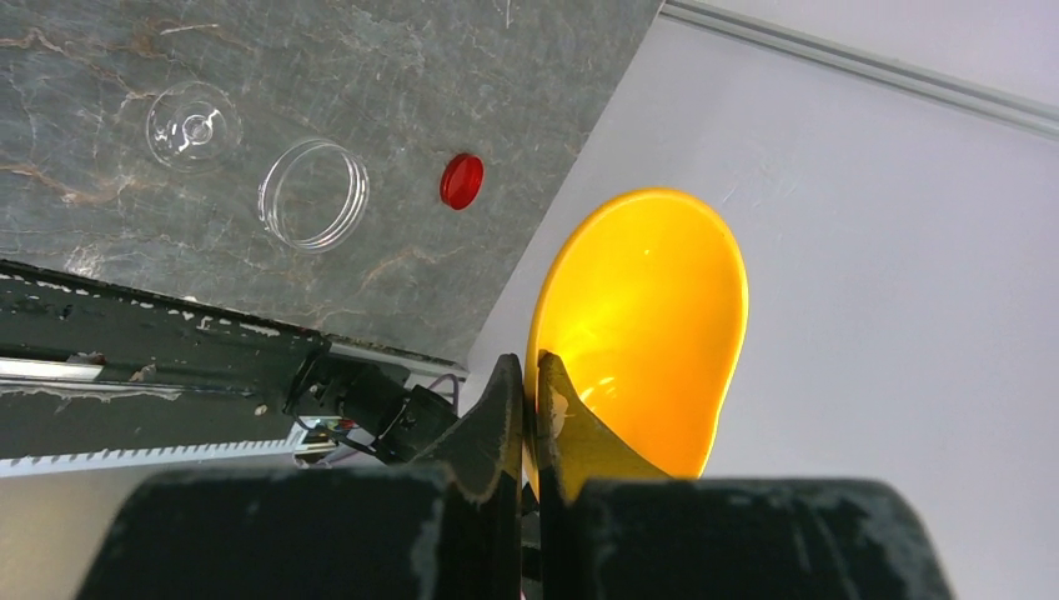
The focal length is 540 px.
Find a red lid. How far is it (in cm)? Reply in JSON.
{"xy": [465, 171], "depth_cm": 60.8}
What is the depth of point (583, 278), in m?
0.155
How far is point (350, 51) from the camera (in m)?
0.410
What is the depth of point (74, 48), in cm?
26.8
